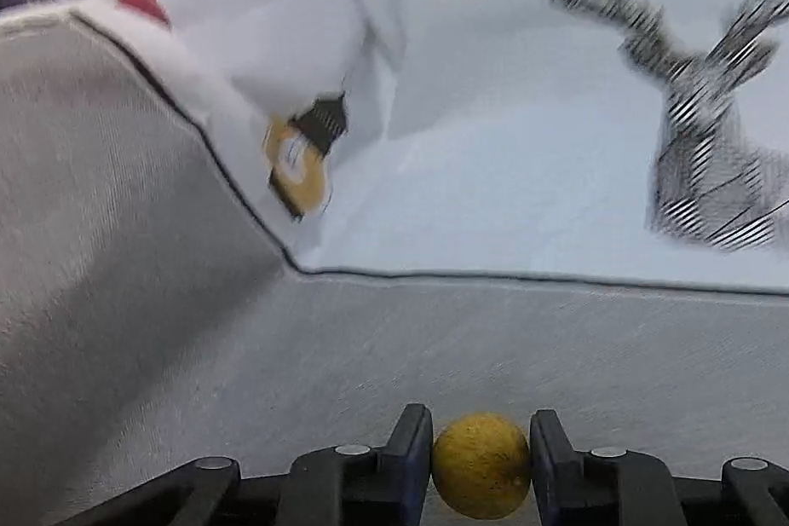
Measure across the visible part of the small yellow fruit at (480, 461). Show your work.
Real size ≈ 2.3 cm
Opposite edges: (477, 413), (485, 519)
Size in pixels = √((485 - 477)² + (519 - 413)²) = 106 px
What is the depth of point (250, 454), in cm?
24.9
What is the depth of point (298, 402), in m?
0.264
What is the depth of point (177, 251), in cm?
25.8
